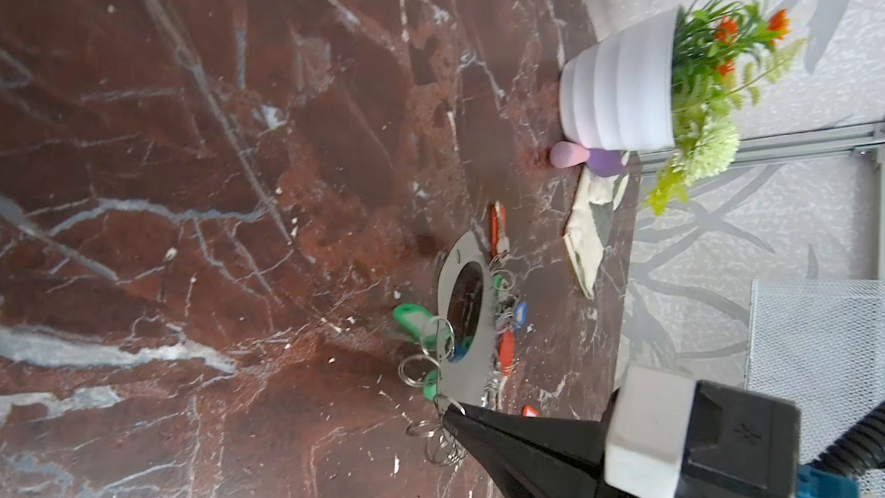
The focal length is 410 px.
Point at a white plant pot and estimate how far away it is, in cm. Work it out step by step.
Location: (616, 79)
Edge pixels: (561, 78), (671, 80)
Size in pixels = sqrt((671 - 561)**2 + (80 - 78)**2) = 110 px
Real size ~ 11.5 cm
Distance from the camera = focal length * real size / size in pixels = 410 * 11.5 / 110 = 42.9 cm
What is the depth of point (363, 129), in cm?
24.6
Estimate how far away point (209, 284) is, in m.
0.182
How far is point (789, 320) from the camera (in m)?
0.669
